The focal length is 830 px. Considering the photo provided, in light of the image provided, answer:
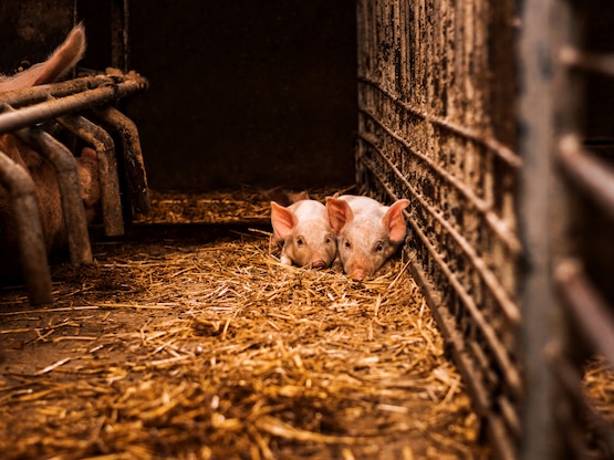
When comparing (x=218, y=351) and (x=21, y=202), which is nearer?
(x=21, y=202)

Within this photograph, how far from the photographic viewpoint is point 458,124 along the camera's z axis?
3251 mm

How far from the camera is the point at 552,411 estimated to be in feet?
6.57

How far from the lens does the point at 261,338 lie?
3.63 m

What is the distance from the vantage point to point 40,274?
2.84 meters

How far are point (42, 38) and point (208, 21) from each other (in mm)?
2187

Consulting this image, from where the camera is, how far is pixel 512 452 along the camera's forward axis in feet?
7.32

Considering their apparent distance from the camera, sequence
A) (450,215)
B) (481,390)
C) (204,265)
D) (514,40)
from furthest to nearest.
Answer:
(204,265) → (450,215) → (481,390) → (514,40)

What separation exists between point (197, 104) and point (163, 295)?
150 inches

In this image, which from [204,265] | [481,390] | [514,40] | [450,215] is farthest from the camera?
[204,265]

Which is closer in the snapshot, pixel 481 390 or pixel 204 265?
pixel 481 390

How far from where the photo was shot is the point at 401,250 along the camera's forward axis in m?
5.02

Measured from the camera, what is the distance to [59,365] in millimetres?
3418

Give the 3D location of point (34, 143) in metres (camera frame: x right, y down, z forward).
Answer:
(-1.12, -0.36, 3.43)

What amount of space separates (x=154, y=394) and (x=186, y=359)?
1.40ft

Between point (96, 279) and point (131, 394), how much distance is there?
6.37ft

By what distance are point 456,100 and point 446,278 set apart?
818 mm

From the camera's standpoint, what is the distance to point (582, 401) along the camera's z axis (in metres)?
1.91

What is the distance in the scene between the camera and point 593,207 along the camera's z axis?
2.91 meters

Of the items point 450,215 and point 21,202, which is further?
point 450,215

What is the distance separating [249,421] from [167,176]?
18.4ft

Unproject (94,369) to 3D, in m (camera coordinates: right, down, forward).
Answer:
(-0.85, 0.56, 3.34)

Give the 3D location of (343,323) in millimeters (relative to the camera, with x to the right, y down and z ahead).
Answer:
(171, 439, 3896)
